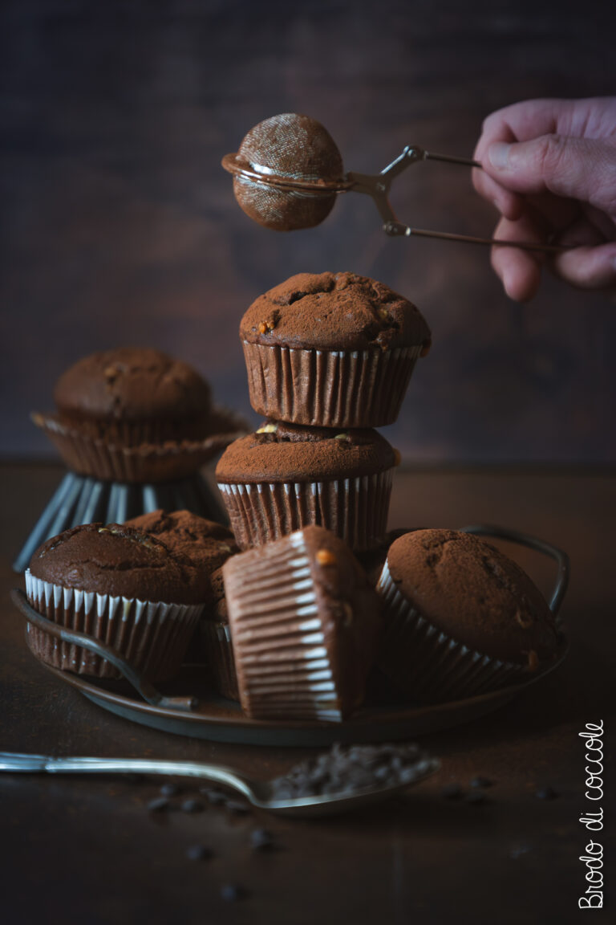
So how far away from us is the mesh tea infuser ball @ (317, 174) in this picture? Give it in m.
0.508 m
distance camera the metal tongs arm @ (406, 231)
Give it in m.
0.538 m
